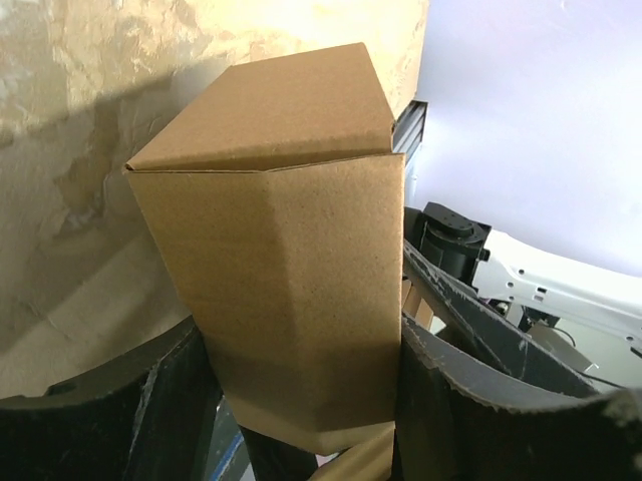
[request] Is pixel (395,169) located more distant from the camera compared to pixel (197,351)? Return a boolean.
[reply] False
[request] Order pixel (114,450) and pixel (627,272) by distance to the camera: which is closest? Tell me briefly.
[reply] Looks like pixel (114,450).
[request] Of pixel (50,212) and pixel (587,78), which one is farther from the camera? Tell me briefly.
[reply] Pixel (587,78) lies farther out.
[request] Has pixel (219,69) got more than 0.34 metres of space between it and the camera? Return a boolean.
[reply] False
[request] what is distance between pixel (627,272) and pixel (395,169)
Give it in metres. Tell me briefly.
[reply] Around 0.823 metres, point to point.
